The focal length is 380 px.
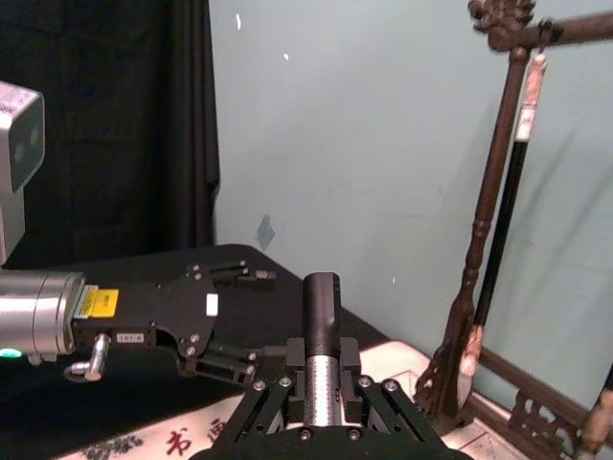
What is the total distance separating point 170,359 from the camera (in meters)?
0.402

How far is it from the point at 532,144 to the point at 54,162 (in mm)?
849

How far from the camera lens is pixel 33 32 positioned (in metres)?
0.700

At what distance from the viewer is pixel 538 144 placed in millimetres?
364

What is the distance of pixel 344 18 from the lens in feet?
1.772

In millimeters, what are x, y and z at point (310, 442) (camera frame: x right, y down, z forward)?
(1, 61, 108)

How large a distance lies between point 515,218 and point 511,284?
0.069 m

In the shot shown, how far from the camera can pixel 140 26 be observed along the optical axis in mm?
804

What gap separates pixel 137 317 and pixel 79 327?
0.121 feet

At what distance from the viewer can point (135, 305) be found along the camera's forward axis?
272 millimetres

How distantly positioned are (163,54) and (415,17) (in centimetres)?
61.8

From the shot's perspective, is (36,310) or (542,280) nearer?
(36,310)

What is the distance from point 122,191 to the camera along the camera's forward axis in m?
0.869

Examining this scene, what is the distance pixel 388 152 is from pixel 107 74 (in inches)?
25.39

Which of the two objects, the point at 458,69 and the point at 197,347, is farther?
the point at 458,69

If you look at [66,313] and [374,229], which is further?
[374,229]

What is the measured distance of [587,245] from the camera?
0.338 metres

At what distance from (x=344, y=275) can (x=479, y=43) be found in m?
0.355

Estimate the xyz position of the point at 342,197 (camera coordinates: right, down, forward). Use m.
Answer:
(0.054, -0.051, 0.581)

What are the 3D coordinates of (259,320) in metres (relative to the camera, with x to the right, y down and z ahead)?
(-0.066, 0.123, 0.516)

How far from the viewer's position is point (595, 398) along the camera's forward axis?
0.340 metres

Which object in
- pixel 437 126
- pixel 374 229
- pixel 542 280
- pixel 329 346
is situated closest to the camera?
pixel 329 346

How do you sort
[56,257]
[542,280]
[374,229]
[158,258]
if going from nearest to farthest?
[542,280] → [374,229] → [158,258] → [56,257]
